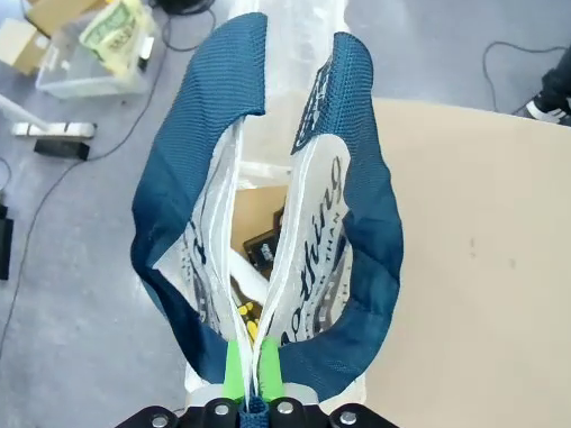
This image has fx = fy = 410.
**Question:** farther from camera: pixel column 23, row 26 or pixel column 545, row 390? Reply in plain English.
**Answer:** It would be pixel column 23, row 26.

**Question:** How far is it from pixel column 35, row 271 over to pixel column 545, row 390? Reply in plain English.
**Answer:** About 5.9 ft, straight-line.

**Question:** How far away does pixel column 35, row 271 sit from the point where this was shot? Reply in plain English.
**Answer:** It's 5.0 ft away.

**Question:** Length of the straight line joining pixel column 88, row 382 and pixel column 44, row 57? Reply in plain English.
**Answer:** approx 5.1 ft

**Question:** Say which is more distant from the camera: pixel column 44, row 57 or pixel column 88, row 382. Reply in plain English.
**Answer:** Pixel column 44, row 57, it's more distant.

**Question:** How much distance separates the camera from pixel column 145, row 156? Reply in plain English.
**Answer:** Approximately 5.0 ft.

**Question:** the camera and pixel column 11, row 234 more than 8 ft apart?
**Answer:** no

